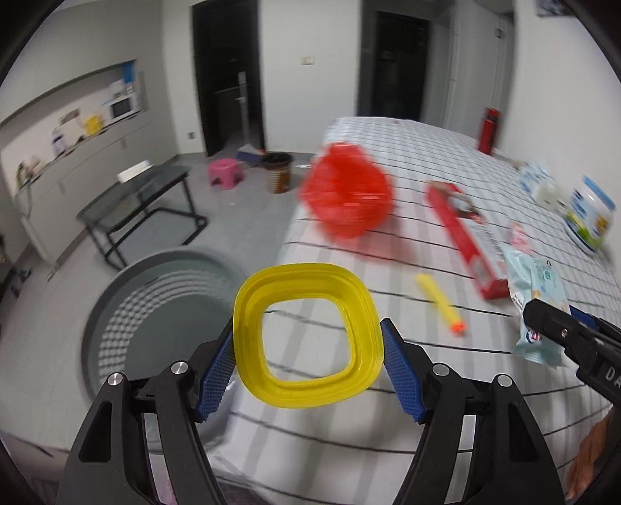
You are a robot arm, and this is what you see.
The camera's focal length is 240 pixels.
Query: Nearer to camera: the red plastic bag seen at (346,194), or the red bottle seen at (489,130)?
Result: The red plastic bag.
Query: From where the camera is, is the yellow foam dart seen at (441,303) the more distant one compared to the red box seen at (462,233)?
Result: No.
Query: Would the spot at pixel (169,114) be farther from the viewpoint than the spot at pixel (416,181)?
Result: Yes.
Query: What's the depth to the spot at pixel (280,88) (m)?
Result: 1.819 metres.
